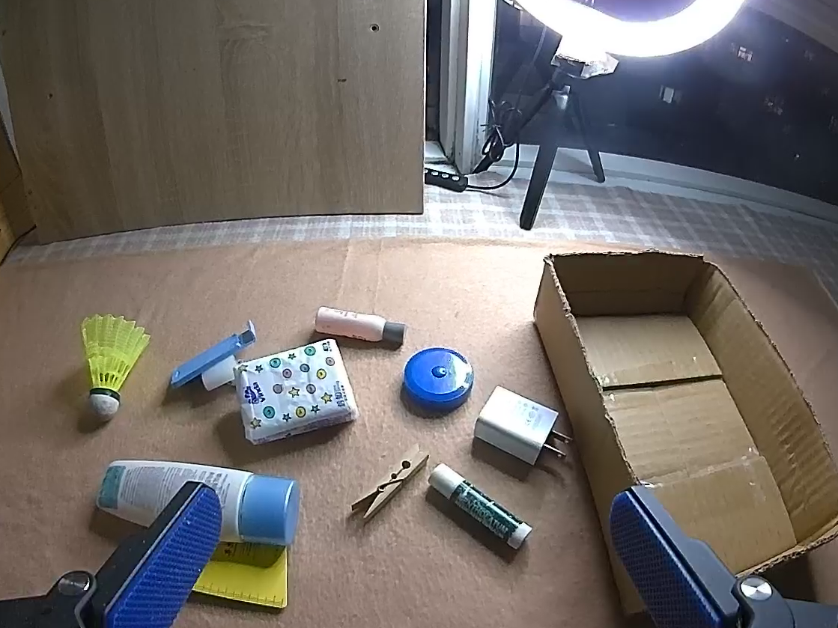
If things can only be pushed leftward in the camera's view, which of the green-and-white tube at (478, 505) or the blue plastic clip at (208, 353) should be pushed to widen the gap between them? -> the blue plastic clip
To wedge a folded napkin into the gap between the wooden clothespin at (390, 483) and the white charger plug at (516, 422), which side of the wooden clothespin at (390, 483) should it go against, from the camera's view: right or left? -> right
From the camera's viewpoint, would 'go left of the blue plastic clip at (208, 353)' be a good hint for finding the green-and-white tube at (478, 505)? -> no
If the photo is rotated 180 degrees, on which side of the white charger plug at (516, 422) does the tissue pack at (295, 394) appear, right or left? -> right
